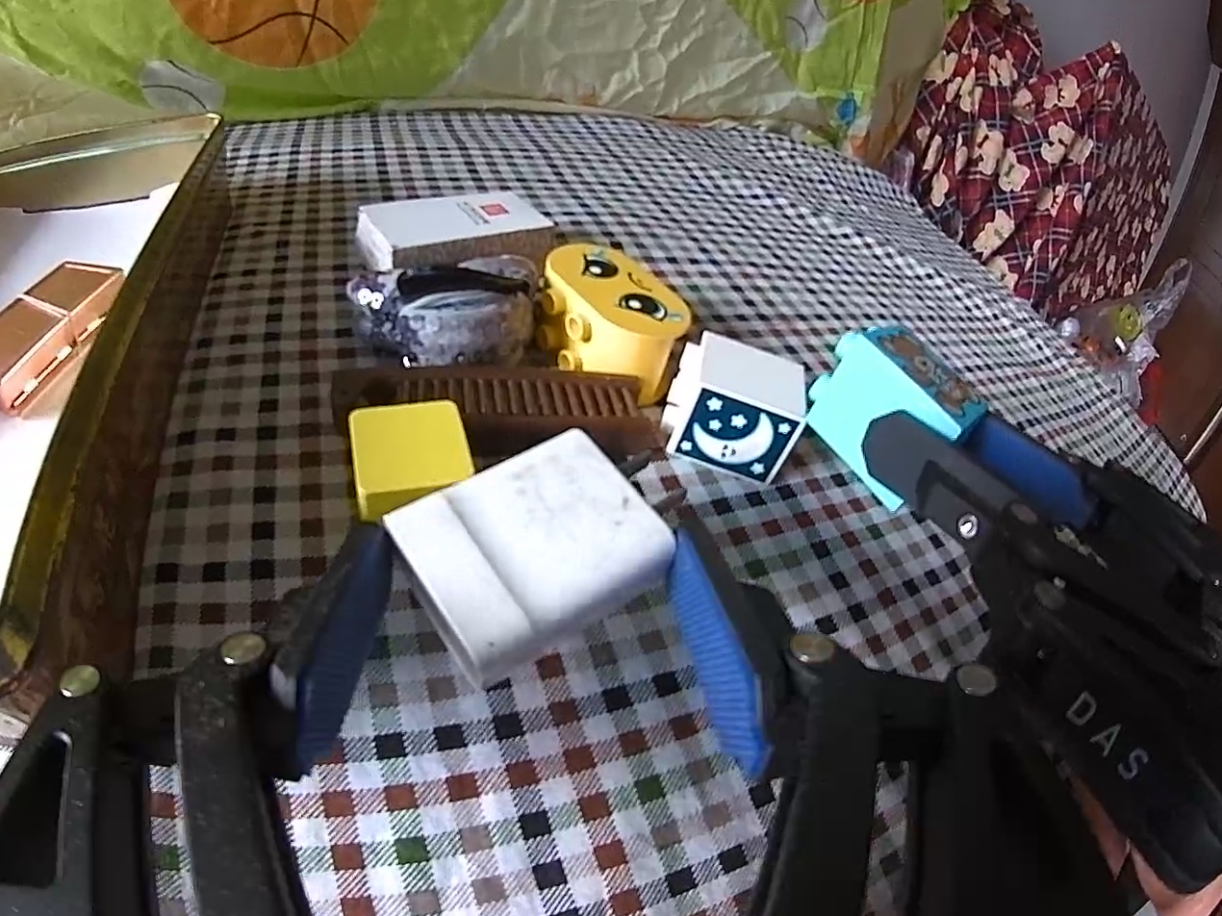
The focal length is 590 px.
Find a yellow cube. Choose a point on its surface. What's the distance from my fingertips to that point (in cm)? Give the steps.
Where the fingertips would meet: at (526, 536), depth ≈ 13.1 cm
Yellow cube: at (408, 448), depth ≈ 14.4 cm
Forward = object depth - fingertip depth = 14.4 - 13.1 = 1.3 cm
Right of the fingertips ≈ -2.9 cm
Down from the fingertips ≈ -1.8 cm
Total distance = √(forward² + right² + down²) = √(1.3² + (-2.9)² + (-1.8)²) = 3.7 cm
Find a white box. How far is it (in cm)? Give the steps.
Position in the image: (494, 222)
Edge pixels: (356, 234), (554, 227)
Size in pixels = √((554 - 356)² + (234 - 227)²) = 198 px
Physical size ≈ 8.4 cm
Distance = focal length · physical size / size in pixels = 590 · 8.4 / 198 = 25.0 cm
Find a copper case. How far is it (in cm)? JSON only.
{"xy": [34, 336], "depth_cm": 15.1}
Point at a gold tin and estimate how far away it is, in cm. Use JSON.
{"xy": [71, 588], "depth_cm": 8.8}
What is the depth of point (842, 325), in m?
0.276
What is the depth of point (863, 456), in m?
0.133
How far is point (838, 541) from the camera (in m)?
0.169
